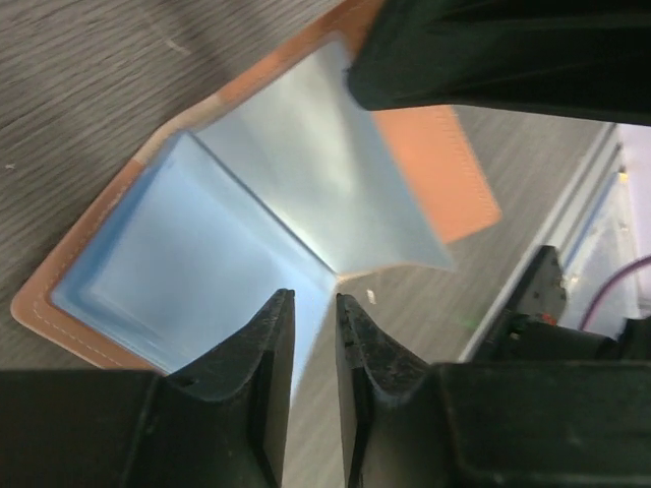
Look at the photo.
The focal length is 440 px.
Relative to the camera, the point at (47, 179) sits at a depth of 12.9 cm.
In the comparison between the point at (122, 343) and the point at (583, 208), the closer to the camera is the point at (122, 343).
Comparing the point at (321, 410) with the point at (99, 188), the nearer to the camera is the point at (99, 188).
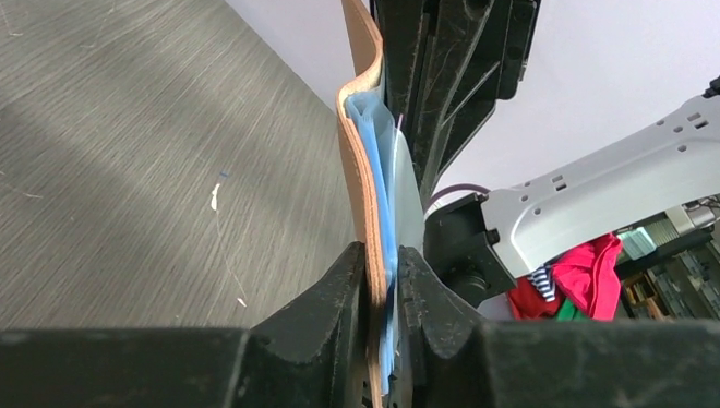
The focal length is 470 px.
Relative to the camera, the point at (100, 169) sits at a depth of 31.8 cm.
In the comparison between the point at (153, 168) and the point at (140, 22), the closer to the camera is the point at (153, 168).
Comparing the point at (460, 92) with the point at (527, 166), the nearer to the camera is the point at (460, 92).
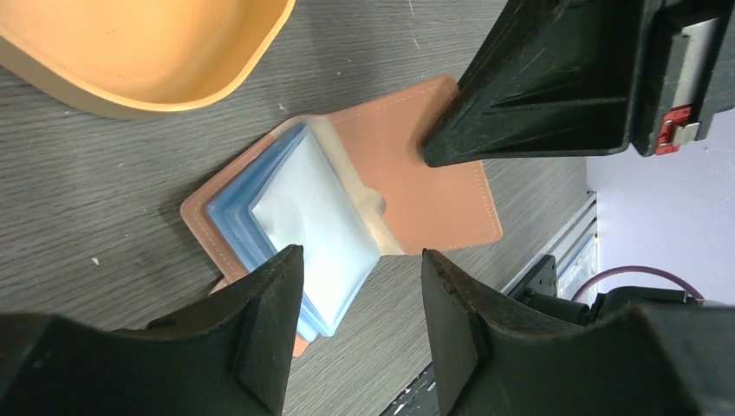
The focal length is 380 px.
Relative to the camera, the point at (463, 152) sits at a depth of 16.5 cm.
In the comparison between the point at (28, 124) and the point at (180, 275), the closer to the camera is the point at (28, 124).
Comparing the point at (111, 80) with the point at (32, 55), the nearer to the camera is the point at (32, 55).
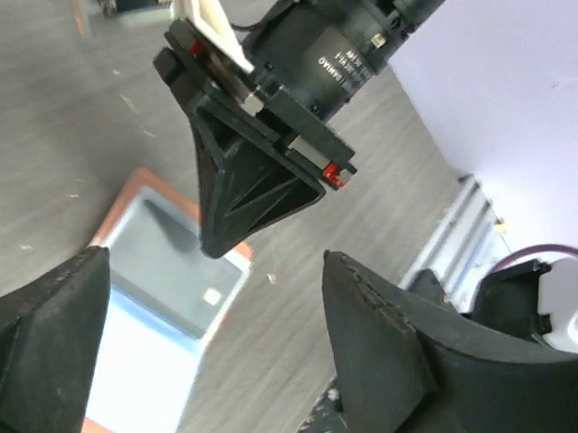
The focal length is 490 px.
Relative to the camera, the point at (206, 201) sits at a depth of 25.3 cm.
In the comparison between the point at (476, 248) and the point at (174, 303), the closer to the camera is the point at (174, 303).
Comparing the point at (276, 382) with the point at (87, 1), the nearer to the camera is the point at (87, 1).
